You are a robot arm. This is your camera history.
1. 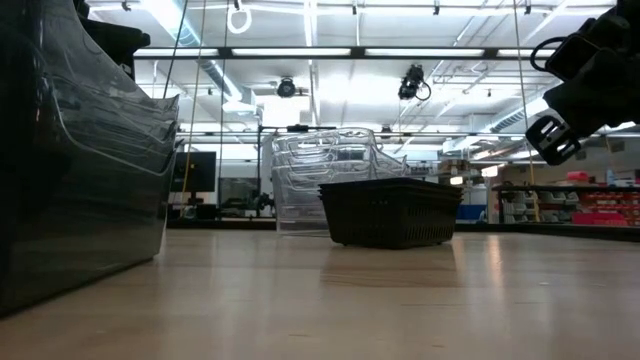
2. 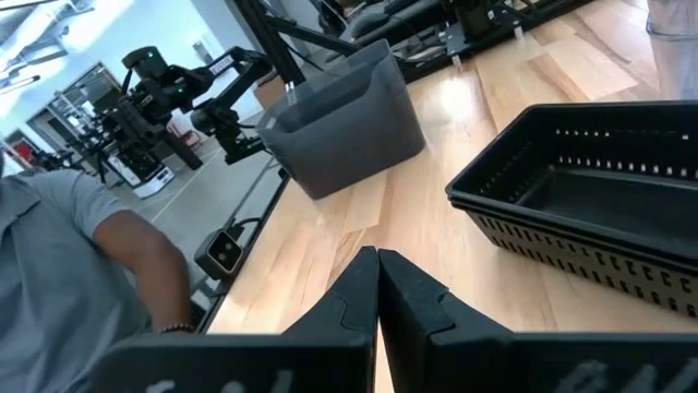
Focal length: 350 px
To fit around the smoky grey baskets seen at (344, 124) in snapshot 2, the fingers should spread 18.5 cm.
